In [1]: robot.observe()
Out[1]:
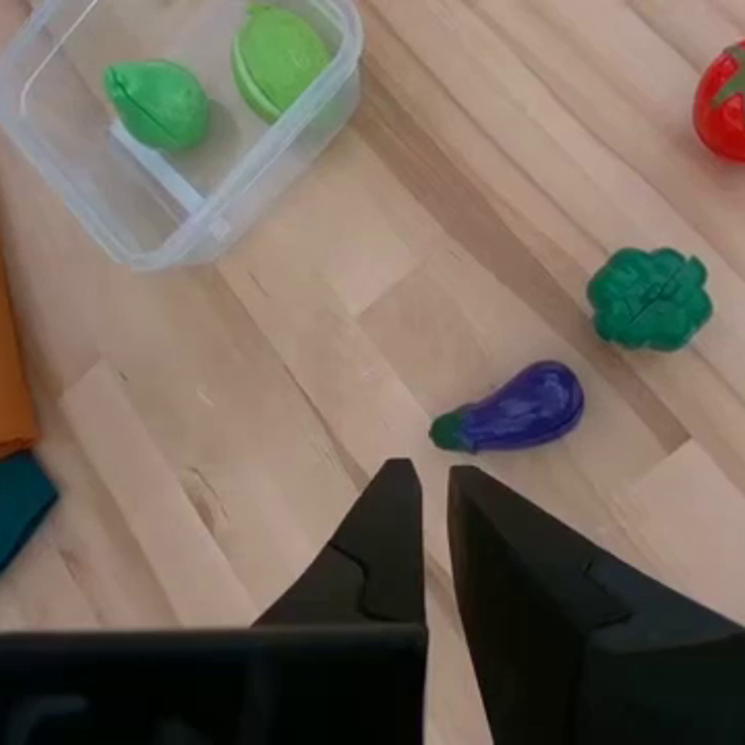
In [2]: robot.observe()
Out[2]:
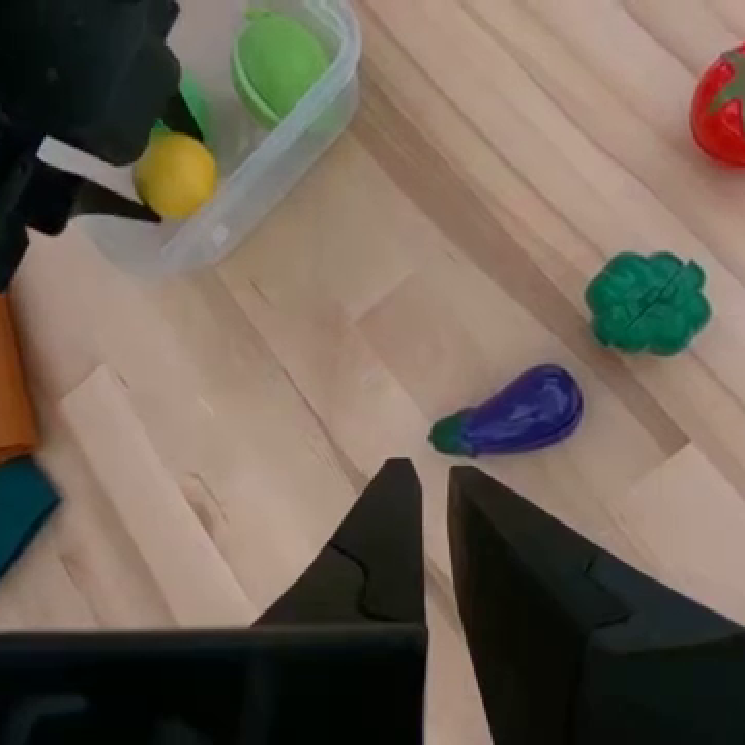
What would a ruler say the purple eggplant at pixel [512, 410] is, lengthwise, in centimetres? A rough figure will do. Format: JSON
{"estimate_cm": 6}

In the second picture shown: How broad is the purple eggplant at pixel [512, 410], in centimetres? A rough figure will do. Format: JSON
{"estimate_cm": 3}

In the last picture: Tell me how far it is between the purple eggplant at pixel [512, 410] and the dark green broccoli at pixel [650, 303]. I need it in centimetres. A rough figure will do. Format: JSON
{"estimate_cm": 8}

